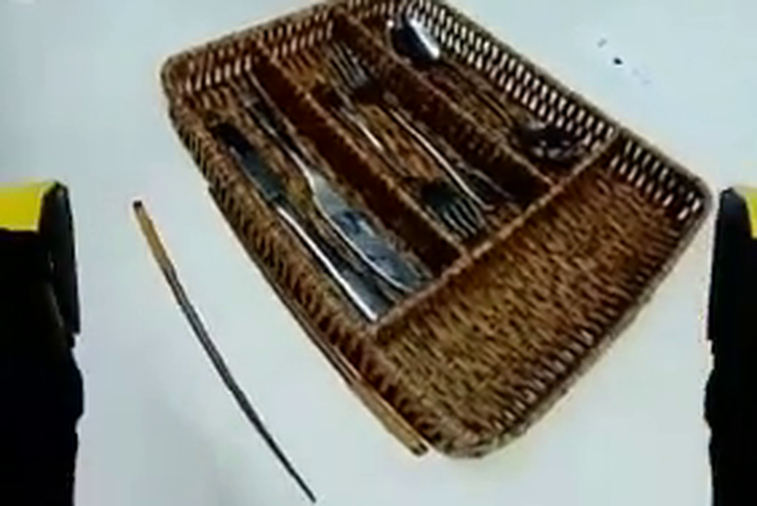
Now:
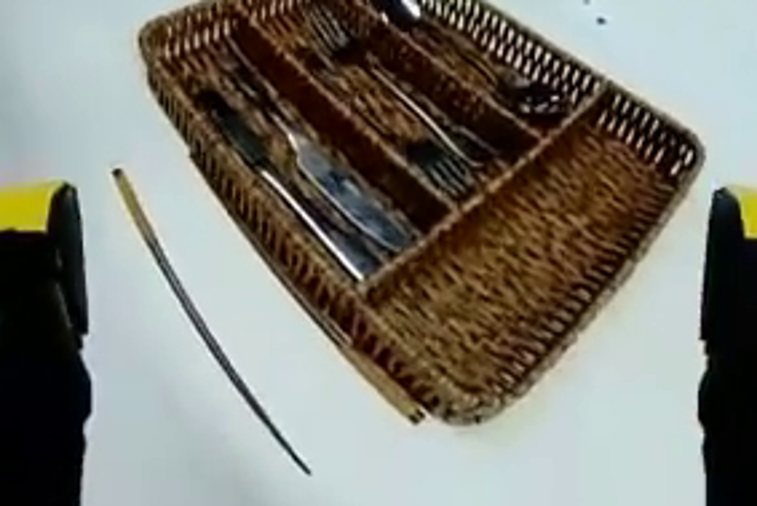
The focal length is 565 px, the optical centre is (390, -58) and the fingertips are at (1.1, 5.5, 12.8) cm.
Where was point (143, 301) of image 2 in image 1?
[158, 328]
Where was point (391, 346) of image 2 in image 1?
[398, 384]
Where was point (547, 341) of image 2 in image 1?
[548, 381]
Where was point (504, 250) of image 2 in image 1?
[512, 292]
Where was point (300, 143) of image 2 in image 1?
[317, 181]
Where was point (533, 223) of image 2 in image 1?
[541, 266]
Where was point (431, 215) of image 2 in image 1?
[443, 258]
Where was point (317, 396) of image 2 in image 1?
[326, 429]
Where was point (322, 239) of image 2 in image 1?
[336, 278]
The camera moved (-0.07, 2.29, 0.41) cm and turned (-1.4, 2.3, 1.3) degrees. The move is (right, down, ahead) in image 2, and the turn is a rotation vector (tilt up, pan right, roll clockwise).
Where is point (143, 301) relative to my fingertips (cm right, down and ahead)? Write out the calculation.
Match in image 1: (158, 328)
Lens distortion: too large to triangulate
Depth ≈ 25.6 cm
Right of the camera ≈ -14.3 cm
Down from the camera ≈ 20.8 cm
From the fingertips = (right, down, depth) - fingertips = (-14.3, 20.8, 25.6) - (1.1, 5.5, 12.8) = (-15.4, 15.3, 12.8) cm
If I closed now, would that point be between the fingertips? no
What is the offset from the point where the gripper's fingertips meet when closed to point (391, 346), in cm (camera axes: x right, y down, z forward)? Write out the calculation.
Match in image 1: (398, 384)
Lens distortion: too large to triangulate
Depth ≈ 22.3 cm
Right of the camera ≈ 0.1 cm
Down from the camera ≈ 19.6 cm
From the fingertips = (right, down, depth) - fingertips = (0.1, 19.6, 22.3) - (1.1, 5.5, 12.8) = (-1.0, 14.1, 9.5) cm
If I closed now, would that point be between the fingertips? no
